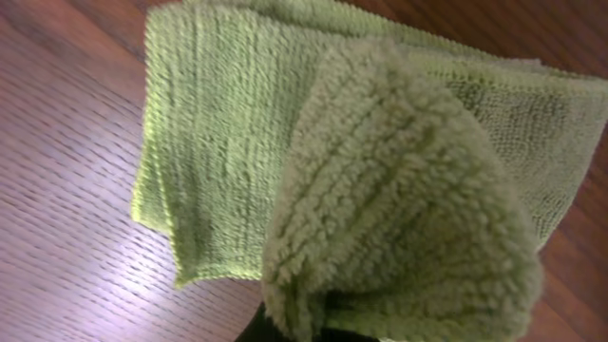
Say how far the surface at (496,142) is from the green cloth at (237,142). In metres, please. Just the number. 0.104
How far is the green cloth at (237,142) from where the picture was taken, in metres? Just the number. 0.120
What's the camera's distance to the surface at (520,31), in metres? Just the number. 0.129
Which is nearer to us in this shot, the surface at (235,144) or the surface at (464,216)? surface at (464,216)
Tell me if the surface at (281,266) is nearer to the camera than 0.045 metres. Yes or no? No
